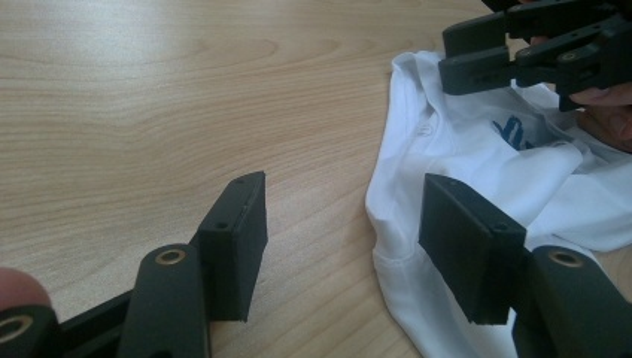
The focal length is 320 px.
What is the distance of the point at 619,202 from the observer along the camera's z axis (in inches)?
6.76

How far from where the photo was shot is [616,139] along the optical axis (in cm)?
20.1

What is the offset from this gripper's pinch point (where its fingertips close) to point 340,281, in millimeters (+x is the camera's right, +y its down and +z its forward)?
(-1, 30, 6)

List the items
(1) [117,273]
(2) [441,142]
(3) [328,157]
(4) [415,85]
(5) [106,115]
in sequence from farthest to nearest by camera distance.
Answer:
(4) [415,85] > (2) [441,142] > (3) [328,157] > (5) [106,115] > (1) [117,273]

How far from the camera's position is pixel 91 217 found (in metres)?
0.098

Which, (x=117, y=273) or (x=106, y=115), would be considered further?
(x=106, y=115)

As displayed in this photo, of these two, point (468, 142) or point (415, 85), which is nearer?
point (468, 142)

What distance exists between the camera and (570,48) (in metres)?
0.164

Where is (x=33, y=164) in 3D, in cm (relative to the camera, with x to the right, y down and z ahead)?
(-8.8, -0.4, 10.0)

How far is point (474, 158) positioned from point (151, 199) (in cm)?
15.5

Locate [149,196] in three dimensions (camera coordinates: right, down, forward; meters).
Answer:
(-0.056, 0.006, 0.109)

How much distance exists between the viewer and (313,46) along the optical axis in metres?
0.201

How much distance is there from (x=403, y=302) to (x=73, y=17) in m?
0.177

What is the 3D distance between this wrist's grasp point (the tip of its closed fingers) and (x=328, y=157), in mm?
43

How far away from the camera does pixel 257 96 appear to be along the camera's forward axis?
6.17 inches

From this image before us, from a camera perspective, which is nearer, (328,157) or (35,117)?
(35,117)

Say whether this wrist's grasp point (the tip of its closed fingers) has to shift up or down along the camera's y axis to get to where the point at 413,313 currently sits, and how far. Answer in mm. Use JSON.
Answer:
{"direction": "down", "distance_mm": 37}

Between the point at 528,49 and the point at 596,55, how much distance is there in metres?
0.031

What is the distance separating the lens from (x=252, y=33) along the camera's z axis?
183 mm

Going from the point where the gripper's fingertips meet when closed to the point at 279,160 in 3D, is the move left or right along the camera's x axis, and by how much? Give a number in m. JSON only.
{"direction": "left", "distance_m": 0.025}

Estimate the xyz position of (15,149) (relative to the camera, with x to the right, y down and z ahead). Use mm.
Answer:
(-94, -9, 100)

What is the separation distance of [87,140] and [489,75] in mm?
206

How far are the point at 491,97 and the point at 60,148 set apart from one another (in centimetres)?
23.4

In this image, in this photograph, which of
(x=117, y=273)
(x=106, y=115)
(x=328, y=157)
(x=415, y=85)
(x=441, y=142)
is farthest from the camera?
(x=415, y=85)

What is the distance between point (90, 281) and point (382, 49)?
0.222 meters

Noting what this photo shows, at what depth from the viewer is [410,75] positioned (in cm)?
21.7

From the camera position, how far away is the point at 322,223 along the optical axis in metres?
0.131
